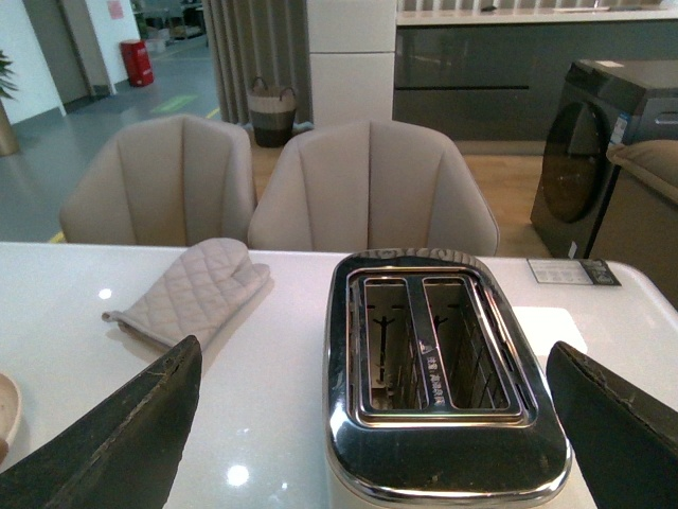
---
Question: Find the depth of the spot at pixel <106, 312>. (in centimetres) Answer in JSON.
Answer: {"estimate_cm": 60.9}

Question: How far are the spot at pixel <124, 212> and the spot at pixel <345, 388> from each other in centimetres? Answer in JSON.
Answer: {"estimate_cm": 92.0}

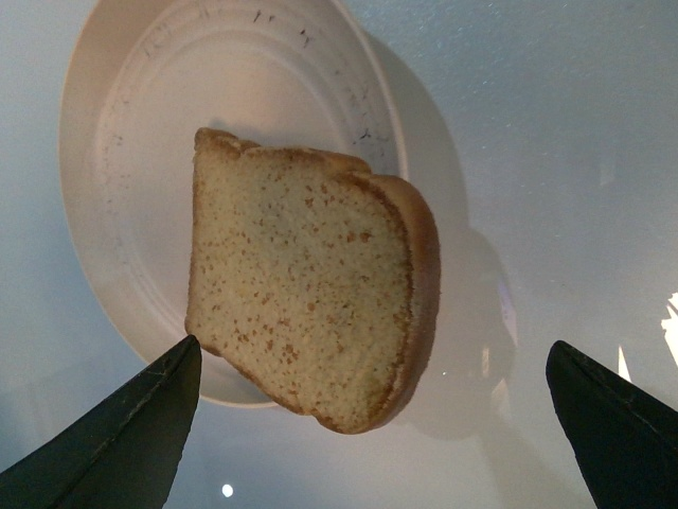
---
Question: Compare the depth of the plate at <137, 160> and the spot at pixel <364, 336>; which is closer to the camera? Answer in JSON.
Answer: {"estimate": "spot at pixel <364, 336>"}

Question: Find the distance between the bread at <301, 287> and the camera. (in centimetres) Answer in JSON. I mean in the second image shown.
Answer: {"estimate_cm": 17.5}

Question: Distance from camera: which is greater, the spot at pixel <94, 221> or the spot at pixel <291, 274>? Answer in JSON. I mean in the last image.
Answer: {"estimate": "spot at pixel <94, 221>"}

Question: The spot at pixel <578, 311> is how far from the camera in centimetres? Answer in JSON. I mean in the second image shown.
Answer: {"estimate_cm": 17.2}

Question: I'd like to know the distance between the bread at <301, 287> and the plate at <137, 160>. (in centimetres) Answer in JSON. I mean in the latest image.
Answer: {"estimate_cm": 16.0}

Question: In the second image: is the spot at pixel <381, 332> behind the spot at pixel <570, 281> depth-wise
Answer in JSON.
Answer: {"estimate": false}

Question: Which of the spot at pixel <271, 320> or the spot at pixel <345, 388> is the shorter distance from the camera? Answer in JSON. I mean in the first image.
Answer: {"estimate": "spot at pixel <345, 388>"}

